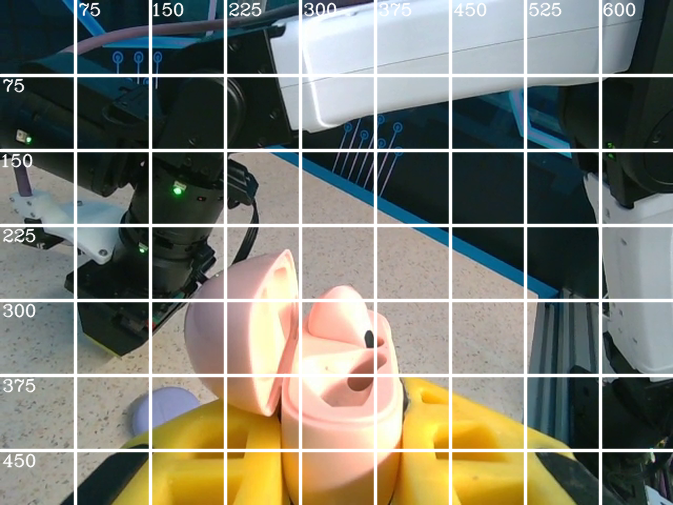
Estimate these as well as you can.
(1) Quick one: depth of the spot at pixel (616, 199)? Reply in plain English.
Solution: The estimated depth of the spot at pixel (616, 199) from the camera is 26.6 centimeters.
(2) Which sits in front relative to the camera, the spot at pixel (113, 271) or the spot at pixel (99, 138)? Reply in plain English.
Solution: In the depth comparison of the spot at pixel (113, 271) and the spot at pixel (99, 138), the closer one is the spot at pixel (99, 138).
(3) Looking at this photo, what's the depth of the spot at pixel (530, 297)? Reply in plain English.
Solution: From the viewpoint of this photo, the spot at pixel (530, 297) is 65.0 centimeters away.
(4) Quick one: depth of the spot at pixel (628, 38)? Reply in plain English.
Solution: From where the picture was taken, the spot at pixel (628, 38) is about 20.0 centimeters away.
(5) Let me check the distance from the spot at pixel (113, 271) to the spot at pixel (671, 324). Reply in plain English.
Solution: distance from the spot at pixel (113, 271) to the spot at pixel (671, 324) is roughly 42.5 centimeters
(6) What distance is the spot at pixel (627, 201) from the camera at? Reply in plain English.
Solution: Measured from the camera, the spot at pixel (627, 201) is 25.4 centimeters away.
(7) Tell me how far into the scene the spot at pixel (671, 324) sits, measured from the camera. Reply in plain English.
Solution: The range from the camera to the spot at pixel (671, 324) is 31.6 centimeters.
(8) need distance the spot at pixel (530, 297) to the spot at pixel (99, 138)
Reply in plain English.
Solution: Straight-line distance, the spot at pixel (530, 297) to the spot at pixel (99, 138): 62.6 centimeters.
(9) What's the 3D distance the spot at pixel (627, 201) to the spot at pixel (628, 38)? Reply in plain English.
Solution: The actual distance between the spot at pixel (627, 201) and the spot at pixel (628, 38) is close to 9.9 centimeters.
